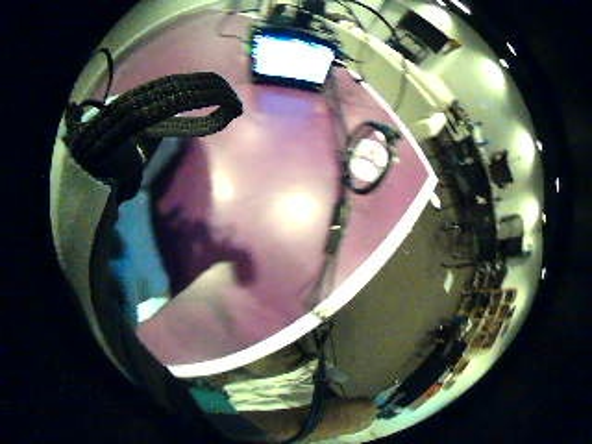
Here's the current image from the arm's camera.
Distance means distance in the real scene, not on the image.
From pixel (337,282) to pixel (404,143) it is 0.304 metres.
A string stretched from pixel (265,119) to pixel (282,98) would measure 0.048 metres.
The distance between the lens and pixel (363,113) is 0.223 metres.
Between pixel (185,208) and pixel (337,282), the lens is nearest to pixel (185,208).
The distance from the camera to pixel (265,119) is 0.169 metres.
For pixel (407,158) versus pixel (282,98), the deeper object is pixel (407,158).
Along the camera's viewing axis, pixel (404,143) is 0.251 metres out.
